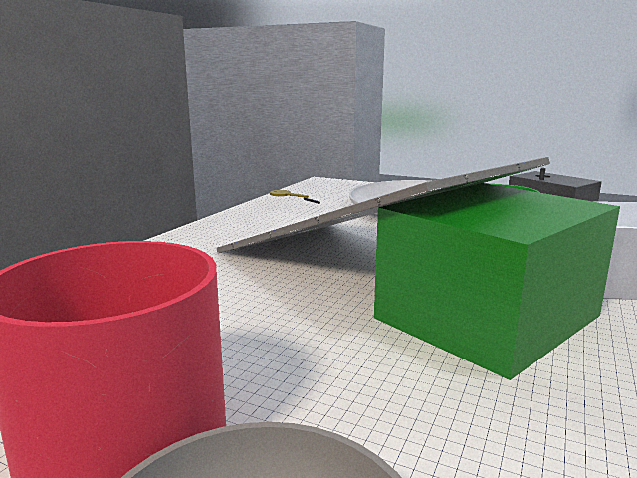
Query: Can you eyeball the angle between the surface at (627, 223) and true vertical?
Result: 88 deg
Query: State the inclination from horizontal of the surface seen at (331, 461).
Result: 68 deg
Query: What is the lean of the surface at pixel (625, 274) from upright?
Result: 0 deg
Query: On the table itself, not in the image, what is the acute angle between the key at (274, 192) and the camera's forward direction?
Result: 50 deg
